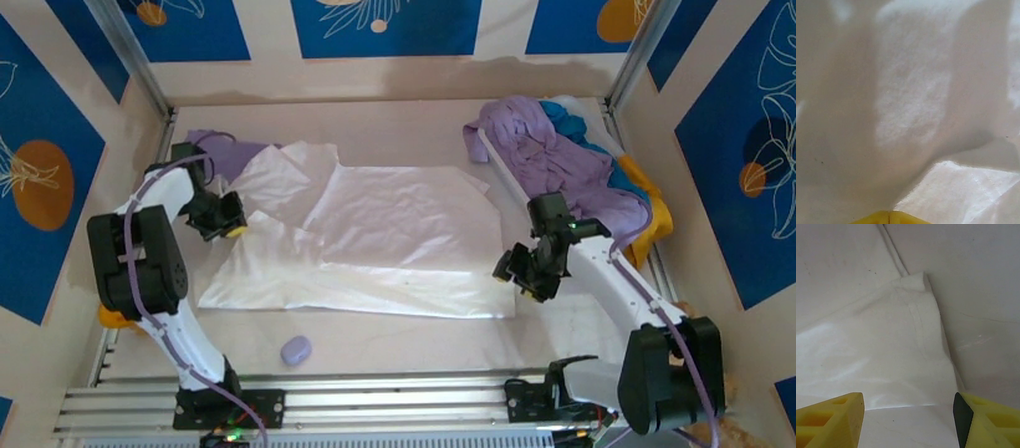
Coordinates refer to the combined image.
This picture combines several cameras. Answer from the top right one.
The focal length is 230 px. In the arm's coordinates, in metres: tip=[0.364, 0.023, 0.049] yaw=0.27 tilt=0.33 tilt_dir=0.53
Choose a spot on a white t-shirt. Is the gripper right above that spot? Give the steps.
White t-shirt: pixel (920, 101)
Going straight down, the gripper lands at: (872, 187)
Error right in the picture ≈ 0.022 m
Error up in the picture ≈ 0.043 m
Picture right, in the arm's axes = (cos(yaw), sin(yaw)) = (cos(0.27), sin(0.27)) = (0.964, 0.267)
Picture up, in the arm's axes = (-sin(yaw), cos(yaw)) = (-0.267, 0.964)
Move = error right · picture right + error up · picture up = 0.022 · (0.964, 0.267) + 0.043 · (-0.267, 0.964) = (0.010, 0.047) m
New position = tip + move = (0.364, 0.023) + (0.010, 0.047) = (0.374, 0.070) m
Distance to move = √(0.010² + 0.047²) = 0.048 m
Lined up (within 0.02 m)? 0.048 ≥ 0.02, so no
